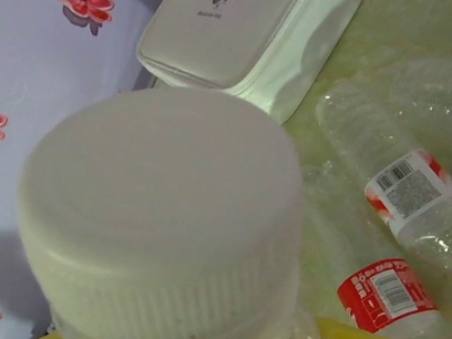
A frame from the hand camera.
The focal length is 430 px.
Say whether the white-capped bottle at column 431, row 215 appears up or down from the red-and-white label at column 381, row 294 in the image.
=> up
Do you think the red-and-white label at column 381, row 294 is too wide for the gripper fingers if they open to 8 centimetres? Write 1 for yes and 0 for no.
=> 0
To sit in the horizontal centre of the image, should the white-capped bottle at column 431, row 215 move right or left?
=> left
